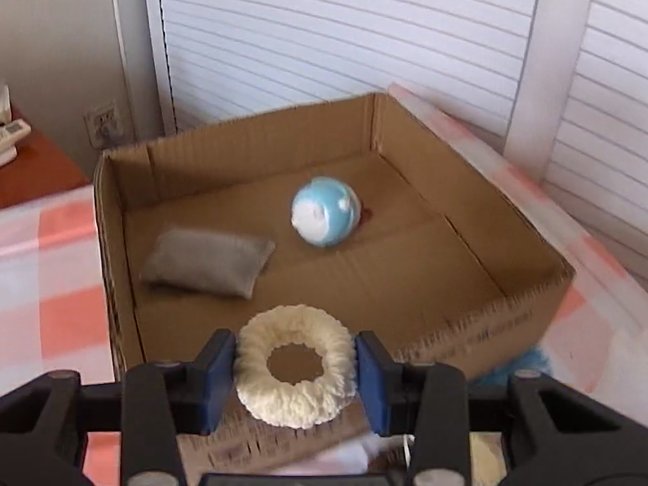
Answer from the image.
Which way would a fan aimed from the grey pouch at the blue-white ball toy push the air, right or left as seen by the camera?
Right.
After spinning the image a half circle, would the box at (444, 269) lie right or left of centre?
Left.
Which horizontal direction in the camera image points from the grey pouch toward the blue-white ball toy: left or right?
Right.
Would rotating the camera to the right push the box at (444, 269) further from the centre of view?
No.
